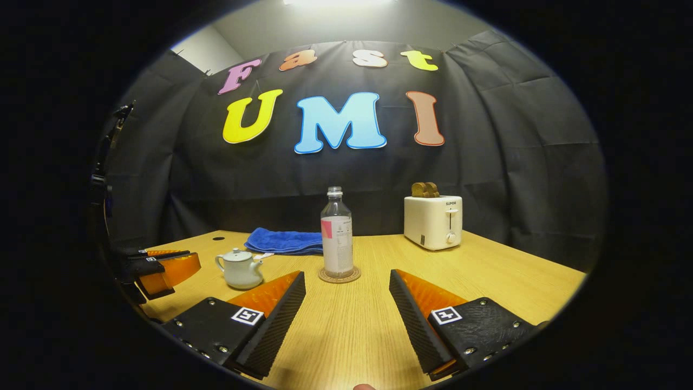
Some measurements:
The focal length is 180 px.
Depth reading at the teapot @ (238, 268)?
21.5cm
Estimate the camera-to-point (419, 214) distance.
44.4cm
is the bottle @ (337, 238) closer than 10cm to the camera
no
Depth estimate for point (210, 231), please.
63.6cm
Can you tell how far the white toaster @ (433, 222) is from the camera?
38.9cm
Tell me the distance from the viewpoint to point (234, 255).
23.1cm
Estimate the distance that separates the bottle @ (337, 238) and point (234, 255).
18.3cm
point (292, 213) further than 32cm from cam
yes
